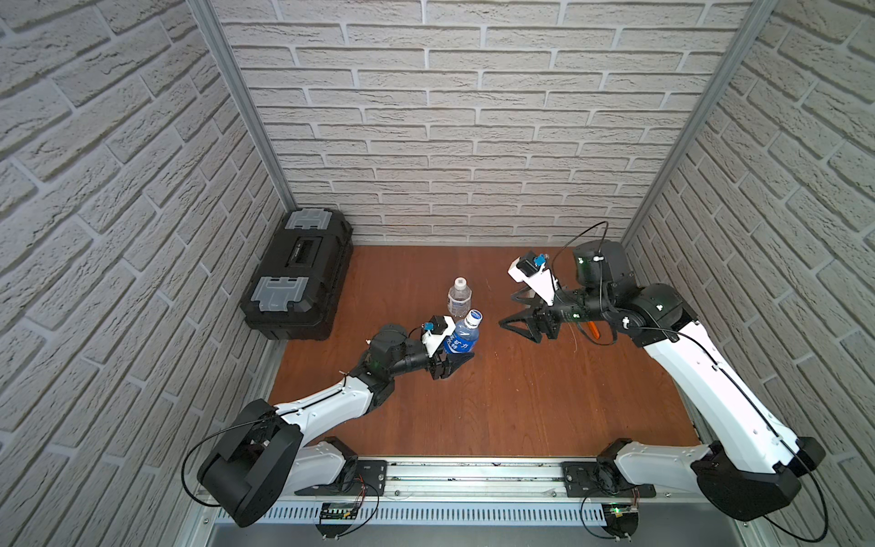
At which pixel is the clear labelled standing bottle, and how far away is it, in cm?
(460, 299), 87.1 cm
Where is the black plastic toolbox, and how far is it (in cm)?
(295, 291), 87.0 cm
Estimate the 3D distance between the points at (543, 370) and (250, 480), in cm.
72.7
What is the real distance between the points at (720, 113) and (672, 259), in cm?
39.5
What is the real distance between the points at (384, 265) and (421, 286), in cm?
16.9
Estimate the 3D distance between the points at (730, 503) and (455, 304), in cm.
61.2
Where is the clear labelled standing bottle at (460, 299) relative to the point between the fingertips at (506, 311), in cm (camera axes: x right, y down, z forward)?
-8.2, -0.7, 23.1
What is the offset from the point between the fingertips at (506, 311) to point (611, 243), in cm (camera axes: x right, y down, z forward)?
13.0, -11.6, -15.4
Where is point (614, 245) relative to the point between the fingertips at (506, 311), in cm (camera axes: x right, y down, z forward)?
12.8, -11.2, -16.4
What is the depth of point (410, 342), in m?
0.636
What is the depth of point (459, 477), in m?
0.770
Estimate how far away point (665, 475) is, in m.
0.543
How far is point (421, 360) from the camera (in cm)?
70.4
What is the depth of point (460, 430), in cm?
82.9
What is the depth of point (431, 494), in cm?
74.3
